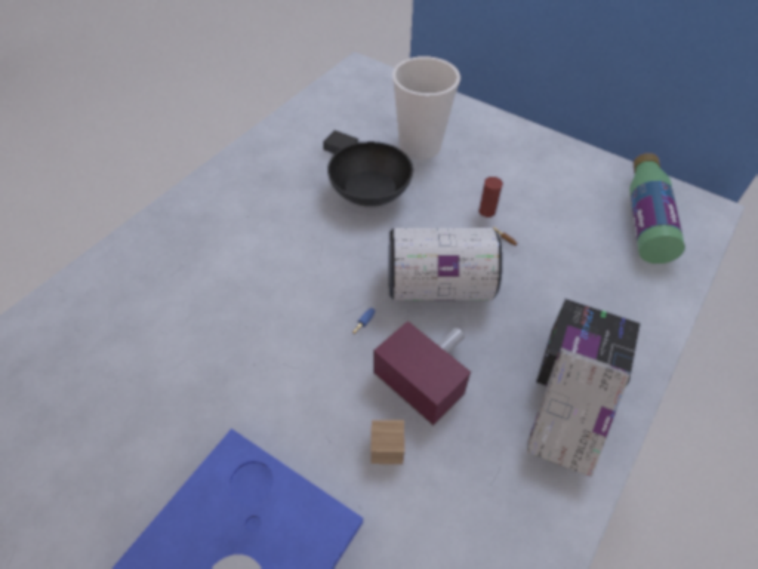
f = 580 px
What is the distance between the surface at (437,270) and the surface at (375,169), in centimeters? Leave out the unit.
21.9
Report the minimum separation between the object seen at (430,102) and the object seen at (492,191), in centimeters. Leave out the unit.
9.9
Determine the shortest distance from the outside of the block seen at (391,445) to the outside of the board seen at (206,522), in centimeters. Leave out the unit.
4.4
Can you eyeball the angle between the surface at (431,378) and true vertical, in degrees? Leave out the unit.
90
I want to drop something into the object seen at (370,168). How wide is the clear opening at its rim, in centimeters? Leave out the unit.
9.7
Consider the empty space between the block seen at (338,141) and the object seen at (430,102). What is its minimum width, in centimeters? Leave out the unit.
5.2
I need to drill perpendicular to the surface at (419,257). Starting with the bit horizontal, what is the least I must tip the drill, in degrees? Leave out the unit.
61
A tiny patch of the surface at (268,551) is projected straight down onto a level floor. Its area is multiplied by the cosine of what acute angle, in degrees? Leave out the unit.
0
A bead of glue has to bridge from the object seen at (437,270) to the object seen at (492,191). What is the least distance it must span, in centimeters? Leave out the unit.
6.8
